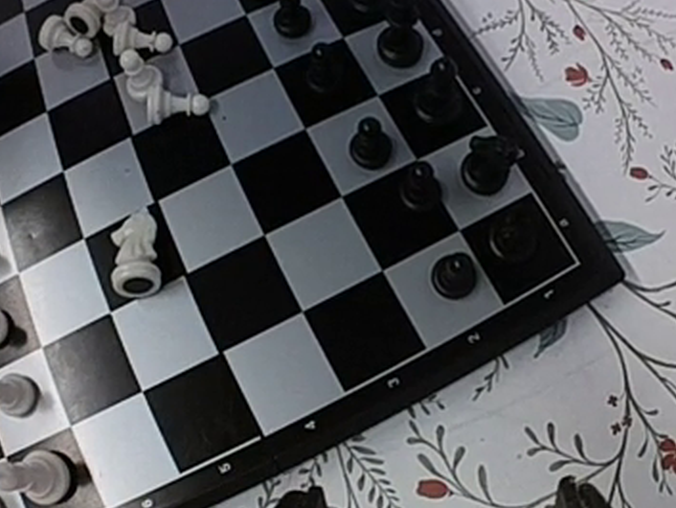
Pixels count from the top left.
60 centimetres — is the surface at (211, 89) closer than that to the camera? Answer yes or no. Yes.
